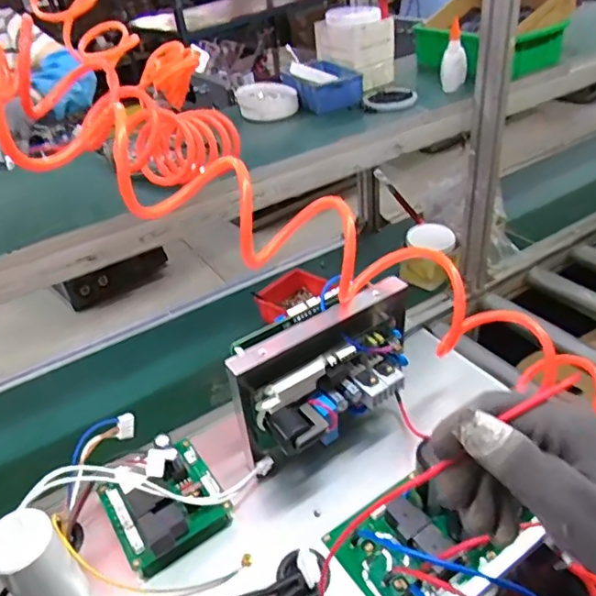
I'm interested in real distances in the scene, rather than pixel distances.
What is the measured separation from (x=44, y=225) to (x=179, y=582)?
45.1 cm

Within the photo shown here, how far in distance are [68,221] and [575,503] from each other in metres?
0.627

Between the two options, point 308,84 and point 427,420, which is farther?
point 308,84

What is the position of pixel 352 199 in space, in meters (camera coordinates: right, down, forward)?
(0.137, -0.247, 1.359)

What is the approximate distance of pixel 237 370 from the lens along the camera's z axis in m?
0.427

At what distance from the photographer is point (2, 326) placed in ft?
4.022

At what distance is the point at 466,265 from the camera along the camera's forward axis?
1.153 metres

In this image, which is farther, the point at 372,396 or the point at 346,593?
the point at 372,396

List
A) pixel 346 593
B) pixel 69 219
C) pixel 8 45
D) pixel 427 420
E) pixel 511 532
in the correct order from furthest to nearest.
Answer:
1. pixel 8 45
2. pixel 69 219
3. pixel 427 420
4. pixel 346 593
5. pixel 511 532

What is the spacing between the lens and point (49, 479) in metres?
0.389

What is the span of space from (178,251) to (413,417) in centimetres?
91.2

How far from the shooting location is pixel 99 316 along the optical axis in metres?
1.300

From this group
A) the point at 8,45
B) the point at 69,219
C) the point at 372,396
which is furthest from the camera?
the point at 8,45

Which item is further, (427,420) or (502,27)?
(502,27)

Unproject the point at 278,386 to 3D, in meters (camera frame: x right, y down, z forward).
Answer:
(-0.016, 0.074, 0.454)

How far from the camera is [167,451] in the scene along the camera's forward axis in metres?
0.478

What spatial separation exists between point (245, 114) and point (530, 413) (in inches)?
31.06

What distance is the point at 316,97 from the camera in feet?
3.019

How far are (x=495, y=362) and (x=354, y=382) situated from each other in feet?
1.917

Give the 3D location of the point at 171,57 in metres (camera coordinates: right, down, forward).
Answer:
(-0.236, -0.451, 1.013)

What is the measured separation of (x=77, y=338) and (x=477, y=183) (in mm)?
943

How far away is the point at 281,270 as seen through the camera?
1.246 meters

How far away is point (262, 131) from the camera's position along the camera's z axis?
0.932 meters
